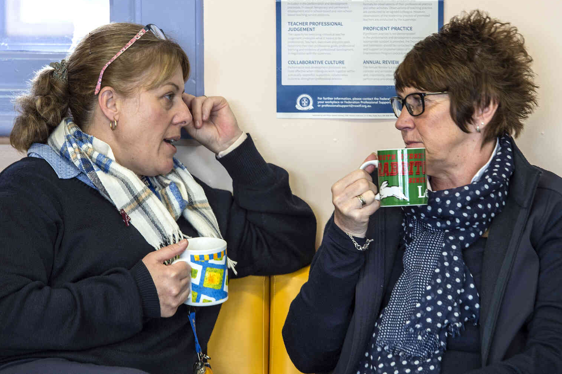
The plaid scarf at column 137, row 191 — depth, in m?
1.53 metres.
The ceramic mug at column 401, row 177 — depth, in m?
1.35 metres.
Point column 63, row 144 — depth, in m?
1.52 metres.
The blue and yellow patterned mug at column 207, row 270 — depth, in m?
1.44 metres.
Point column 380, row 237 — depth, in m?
1.54 metres.
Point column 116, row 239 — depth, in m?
1.50 metres.
